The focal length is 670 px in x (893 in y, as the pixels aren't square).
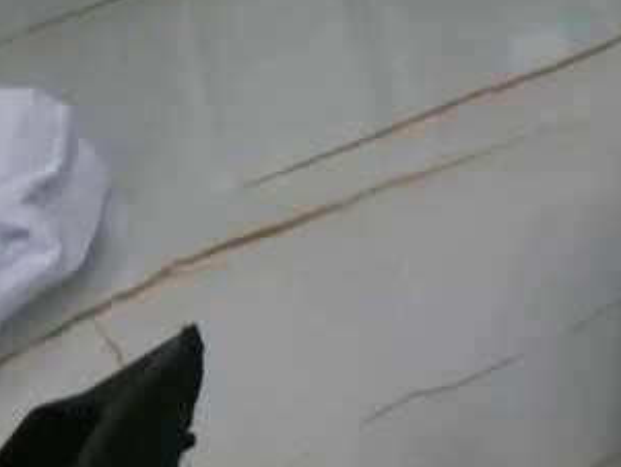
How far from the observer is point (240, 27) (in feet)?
1.22

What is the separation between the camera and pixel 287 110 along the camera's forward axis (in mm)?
299

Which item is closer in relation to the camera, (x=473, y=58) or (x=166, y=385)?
(x=166, y=385)

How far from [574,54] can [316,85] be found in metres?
0.11

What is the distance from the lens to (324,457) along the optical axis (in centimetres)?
17.1

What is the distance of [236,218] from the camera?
0.26 m

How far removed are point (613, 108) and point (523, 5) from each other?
83 millimetres

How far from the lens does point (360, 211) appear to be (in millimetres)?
236

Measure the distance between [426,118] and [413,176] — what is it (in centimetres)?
3.0

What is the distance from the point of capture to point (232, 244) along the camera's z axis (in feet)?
0.81

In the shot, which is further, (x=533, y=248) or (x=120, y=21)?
(x=120, y=21)

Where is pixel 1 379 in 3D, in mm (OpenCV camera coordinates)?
(-100, 37, 234)

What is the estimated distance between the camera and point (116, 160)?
1.030 feet

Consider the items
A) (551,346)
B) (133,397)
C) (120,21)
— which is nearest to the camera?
(133,397)

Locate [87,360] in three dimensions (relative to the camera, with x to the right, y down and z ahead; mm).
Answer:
(-71, 31, 227)

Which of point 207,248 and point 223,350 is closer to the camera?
point 223,350

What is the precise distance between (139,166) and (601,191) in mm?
193

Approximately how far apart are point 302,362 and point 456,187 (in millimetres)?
74

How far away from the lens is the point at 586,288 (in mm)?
180

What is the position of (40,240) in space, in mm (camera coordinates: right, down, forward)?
(-91, 3, 245)

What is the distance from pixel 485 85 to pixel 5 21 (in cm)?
34.3

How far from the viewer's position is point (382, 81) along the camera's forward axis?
292mm

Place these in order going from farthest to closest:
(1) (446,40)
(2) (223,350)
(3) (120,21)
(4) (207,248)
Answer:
(3) (120,21), (1) (446,40), (4) (207,248), (2) (223,350)
